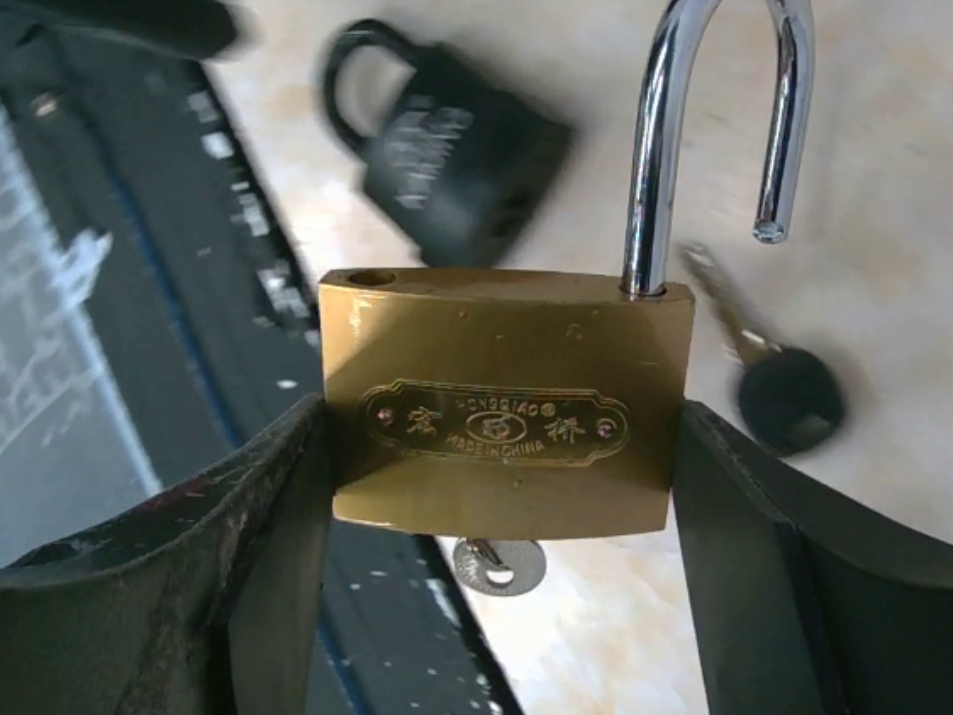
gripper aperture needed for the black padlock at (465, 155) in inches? 1.9in.
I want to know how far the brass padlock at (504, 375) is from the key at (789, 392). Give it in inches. 3.6in.
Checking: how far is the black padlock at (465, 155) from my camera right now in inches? 7.8in.
